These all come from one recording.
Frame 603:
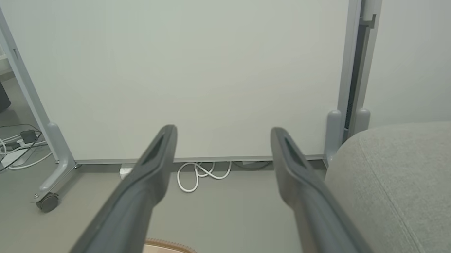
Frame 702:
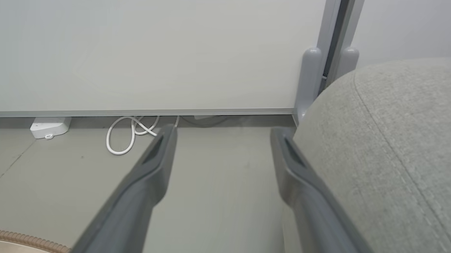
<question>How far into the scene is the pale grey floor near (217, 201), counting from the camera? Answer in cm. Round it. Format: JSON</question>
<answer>{"result_cm": 51}</answer>
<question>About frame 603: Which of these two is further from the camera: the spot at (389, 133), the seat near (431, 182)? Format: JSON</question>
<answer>{"result": "spot at (389, 133)"}</answer>
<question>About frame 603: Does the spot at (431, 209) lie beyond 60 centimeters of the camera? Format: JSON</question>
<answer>{"result": false}</answer>
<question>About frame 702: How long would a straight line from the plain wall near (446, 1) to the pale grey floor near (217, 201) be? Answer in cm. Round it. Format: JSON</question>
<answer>{"result_cm": 61}</answer>
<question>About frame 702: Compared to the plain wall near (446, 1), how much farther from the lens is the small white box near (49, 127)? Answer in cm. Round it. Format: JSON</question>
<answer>{"result_cm": 24}</answer>
